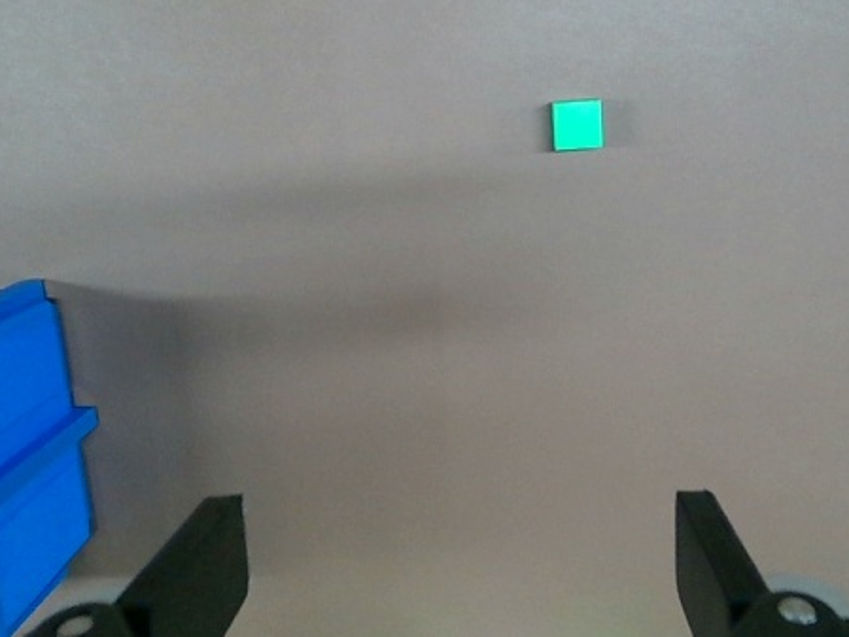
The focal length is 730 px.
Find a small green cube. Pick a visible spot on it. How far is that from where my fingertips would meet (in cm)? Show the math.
Where the fingertips would meet: at (461, 505), depth ≈ 16.4 cm
Small green cube: at (577, 131), depth ≈ 54.1 cm
Ahead = object depth - fingertip depth = 54.1 - 16.4 = 37.7 cm
Right of the fingertips ≈ 6.1 cm
Down from the fingertips ≈ -13.9 cm
Straight-line distance = √(ahead² + right² + down²) = √(37.7² + 6.1² + (-13.9)²) = 40.6 cm
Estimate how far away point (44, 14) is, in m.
0.557
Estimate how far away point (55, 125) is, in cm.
57.6
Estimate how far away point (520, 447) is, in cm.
62.6
